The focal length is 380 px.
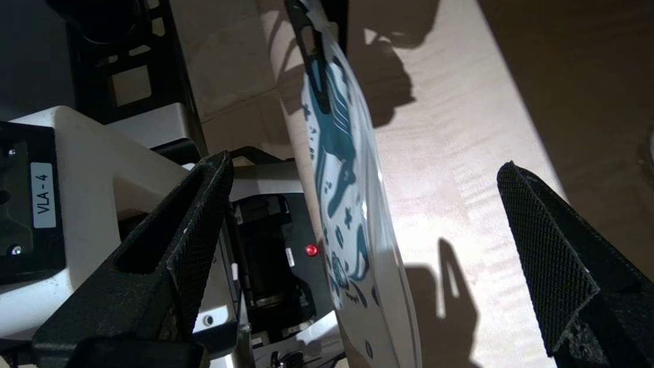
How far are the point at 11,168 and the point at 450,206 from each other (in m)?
0.303

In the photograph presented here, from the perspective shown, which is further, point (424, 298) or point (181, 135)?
point (181, 135)

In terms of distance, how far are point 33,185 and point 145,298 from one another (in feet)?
0.668

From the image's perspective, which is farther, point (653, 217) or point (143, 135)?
point (143, 135)

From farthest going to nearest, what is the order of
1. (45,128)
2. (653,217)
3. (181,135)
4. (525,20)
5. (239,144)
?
(239,144) → (181,135) → (525,20) → (653,217) → (45,128)

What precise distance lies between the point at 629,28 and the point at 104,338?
43.3 centimetres

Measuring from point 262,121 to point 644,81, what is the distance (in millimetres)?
1063

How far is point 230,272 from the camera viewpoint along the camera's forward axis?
0.466m

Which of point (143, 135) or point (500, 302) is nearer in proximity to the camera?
point (500, 302)

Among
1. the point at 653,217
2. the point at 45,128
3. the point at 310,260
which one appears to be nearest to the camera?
the point at 45,128

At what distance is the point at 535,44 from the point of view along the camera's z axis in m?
0.336

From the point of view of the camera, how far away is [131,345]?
0.204 ft

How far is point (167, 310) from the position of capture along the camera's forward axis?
3.04 inches

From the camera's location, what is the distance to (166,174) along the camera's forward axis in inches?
15.24

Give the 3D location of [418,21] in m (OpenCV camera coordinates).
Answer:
(0.089, -0.157, 0.362)

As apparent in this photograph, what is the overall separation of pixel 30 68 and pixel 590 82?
1.179m

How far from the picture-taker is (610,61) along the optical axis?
0.322 m

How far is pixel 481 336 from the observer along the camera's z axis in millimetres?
292

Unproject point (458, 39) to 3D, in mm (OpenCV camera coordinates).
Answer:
(123, -136, 350)

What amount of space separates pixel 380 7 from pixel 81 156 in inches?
11.55

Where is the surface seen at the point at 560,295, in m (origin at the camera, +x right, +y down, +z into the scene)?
(0.052, 0.025, 0.083)

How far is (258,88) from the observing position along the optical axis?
4.221 feet

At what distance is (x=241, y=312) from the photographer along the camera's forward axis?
0.468m
